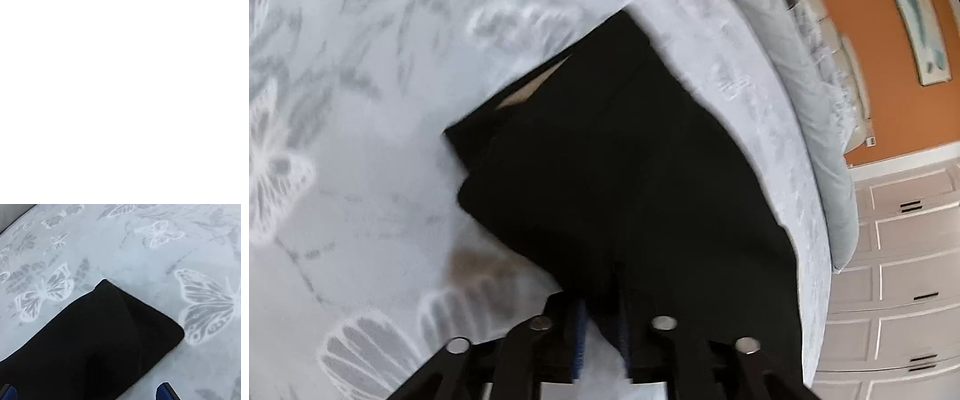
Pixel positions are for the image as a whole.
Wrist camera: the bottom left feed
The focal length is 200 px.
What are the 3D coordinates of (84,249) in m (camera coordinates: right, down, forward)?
(-0.058, -0.092, 0.333)

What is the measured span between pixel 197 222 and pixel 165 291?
143mm

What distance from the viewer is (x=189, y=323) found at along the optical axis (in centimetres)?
18.6

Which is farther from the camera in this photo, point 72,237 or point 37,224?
point 37,224

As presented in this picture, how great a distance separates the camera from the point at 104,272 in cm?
27.2

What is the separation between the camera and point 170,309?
20.3 centimetres

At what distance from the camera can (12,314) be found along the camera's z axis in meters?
0.299

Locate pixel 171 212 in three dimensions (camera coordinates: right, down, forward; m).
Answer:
(0.091, -0.154, 0.314)

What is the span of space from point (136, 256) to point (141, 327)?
118mm

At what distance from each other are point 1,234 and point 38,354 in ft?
2.273

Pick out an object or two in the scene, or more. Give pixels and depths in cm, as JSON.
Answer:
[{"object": "pants", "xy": [85, 349], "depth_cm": 19.2}]

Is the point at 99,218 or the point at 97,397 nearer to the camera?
the point at 97,397

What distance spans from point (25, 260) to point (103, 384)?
34.6 centimetres

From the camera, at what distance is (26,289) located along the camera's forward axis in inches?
12.87

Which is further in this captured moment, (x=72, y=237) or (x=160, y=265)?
(x=72, y=237)

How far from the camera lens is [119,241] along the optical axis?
0.308 meters

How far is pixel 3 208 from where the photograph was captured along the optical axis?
0.646m

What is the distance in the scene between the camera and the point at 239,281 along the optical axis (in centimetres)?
19.4
